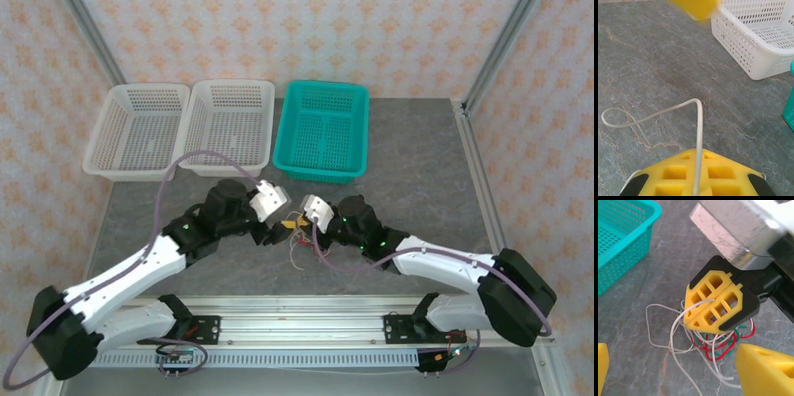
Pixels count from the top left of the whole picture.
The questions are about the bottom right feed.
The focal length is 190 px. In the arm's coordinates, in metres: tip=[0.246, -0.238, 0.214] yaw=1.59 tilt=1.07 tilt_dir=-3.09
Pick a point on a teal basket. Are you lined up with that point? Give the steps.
Teal basket: at (606, 271)
Spot straight below the gripper: (681, 391)
Offset right in the image ≈ -0.120 m
Offset up in the image ≈ 0.172 m
Image right, in the arm's axes = (cos(yaw), sin(yaw)) = (cos(1.59), sin(1.59)) = (-0.019, 1.000)
Image up, in the arm's axes = (-sin(yaw), cos(yaw)) = (-1.000, -0.019)
Move = offset right × image right + offset up × image up = -0.120 × (-0.019, 1.000) + 0.172 × (-1.000, -0.019) = (-0.170, -0.123) m
Goal = tip + move = (0.246, -0.238) + (-0.170, -0.123) = (0.076, -0.361) m
Length of the move = √((-0.170)² + (-0.123)²) = 0.210 m
Lined up (within 0.02 m)? 0.210 ≥ 0.02, so no
